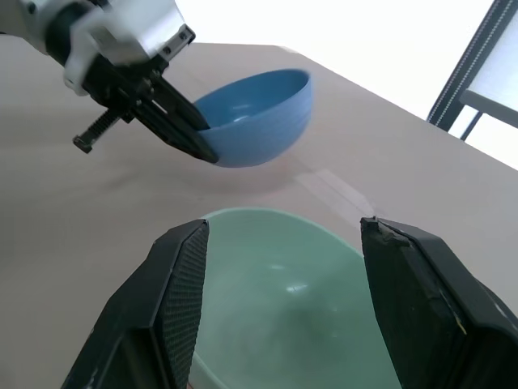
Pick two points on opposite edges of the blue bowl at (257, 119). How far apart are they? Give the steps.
Real span ≈ 9.6 cm
Edges: (202, 136), (312, 103)
Span in the image = √((312 − 202)² + (136 − 103)²) = 115 px
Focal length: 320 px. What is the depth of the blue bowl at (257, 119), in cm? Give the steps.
Depth = focal length × real span / span in the image = 320 × 9.6 / 115 = 26.7 cm
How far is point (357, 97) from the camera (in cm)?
72.8
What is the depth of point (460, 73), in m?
0.857
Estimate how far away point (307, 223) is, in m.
0.226
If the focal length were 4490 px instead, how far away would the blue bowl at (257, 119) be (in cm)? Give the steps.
Depth = focal length × real span / span in the image = 4490 × 9.6 / 115 = 374.8 cm
